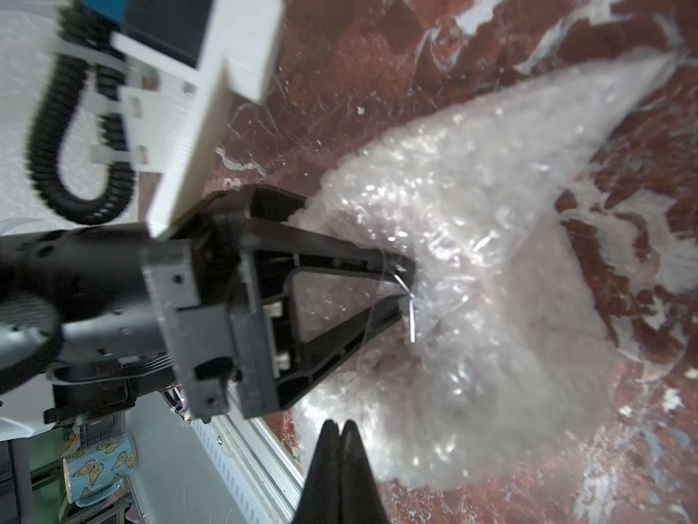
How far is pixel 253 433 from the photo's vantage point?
1.043 ft

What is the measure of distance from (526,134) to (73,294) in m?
0.16

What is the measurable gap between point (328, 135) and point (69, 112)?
0.498 ft

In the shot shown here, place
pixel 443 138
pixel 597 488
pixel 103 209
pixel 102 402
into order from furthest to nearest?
1. pixel 102 402
2. pixel 597 488
3. pixel 103 209
4. pixel 443 138

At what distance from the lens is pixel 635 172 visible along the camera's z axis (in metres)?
0.12

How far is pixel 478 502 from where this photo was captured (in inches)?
6.66

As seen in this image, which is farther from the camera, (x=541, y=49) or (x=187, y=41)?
(x=541, y=49)

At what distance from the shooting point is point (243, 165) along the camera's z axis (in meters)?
0.30

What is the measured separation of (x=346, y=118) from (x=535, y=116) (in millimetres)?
157

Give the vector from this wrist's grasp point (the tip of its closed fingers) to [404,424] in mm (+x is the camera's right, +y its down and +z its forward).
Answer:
(21, -3, 0)

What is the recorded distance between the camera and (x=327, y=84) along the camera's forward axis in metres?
0.22

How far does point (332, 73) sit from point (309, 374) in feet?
0.66

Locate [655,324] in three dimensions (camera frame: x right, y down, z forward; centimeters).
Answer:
(12.1, 2.3, 12.1)

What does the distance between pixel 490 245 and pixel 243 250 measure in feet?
0.22

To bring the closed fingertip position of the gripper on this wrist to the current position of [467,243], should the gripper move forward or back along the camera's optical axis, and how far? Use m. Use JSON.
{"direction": "back", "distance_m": 0.017}

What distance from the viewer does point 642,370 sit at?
0.12m

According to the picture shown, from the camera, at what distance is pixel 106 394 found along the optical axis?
0.33 meters

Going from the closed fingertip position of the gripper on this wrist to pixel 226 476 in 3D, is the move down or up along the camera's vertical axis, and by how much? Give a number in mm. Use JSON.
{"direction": "down", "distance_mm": 199}

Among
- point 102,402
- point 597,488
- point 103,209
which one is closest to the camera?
point 103,209

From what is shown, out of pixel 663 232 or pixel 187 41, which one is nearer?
pixel 187 41

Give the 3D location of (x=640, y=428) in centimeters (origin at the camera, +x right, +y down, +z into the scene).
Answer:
(12.0, 6.4, 12.6)

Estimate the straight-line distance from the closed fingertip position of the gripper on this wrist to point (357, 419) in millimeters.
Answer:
16

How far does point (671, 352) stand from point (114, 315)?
0.707 ft

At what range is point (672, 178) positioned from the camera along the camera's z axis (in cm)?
11.6

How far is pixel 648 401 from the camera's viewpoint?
12.4 centimetres

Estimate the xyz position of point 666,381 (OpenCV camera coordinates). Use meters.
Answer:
(0.124, 0.044, 0.121)
